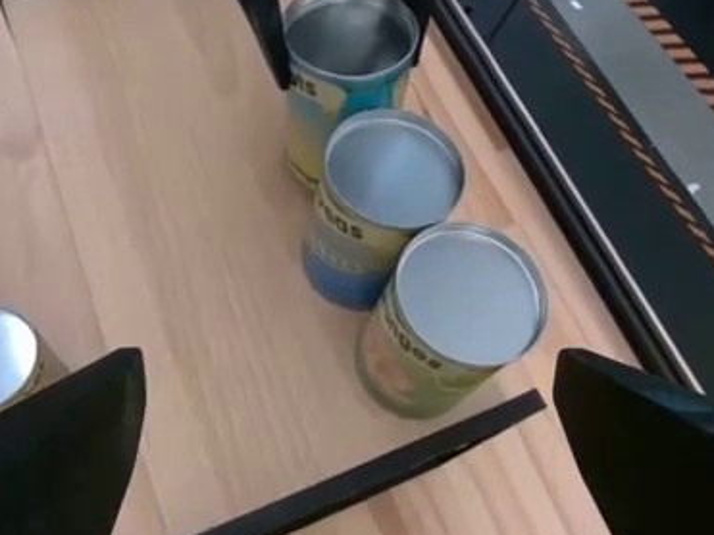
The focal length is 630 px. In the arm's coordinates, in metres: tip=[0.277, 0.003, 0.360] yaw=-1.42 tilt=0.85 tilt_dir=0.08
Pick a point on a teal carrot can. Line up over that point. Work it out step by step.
Teal carrot can: at (351, 25)
Going straight down, the gripper lands at: (288, 510)
Gap right in the picture ≈ 0.023 m
Gap up in the picture ≈ 0.221 m
Picture right, in the arm's axes = (cos(yaw), sin(yaw)) = (cos(-1.42), sin(-1.42)) = (0.150, -0.989)
Picture up, in the arm's axes = (-sin(yaw), cos(yaw)) = (0.989, 0.150)
Move = gap right × picture right + gap up × picture up = 0.023 × (0.150, -0.989) + 0.221 × (0.989, 0.150) = (0.222, 0.010) m
Goal = tip + move = (0.277, 0.003) + (0.222, 0.010) = (0.499, 0.013) m
Length of the move = √(0.222² + 0.010²) = 0.222 m
Lined up before the move (within 0.02 m)? 0.222 ≥ 0.02, so no
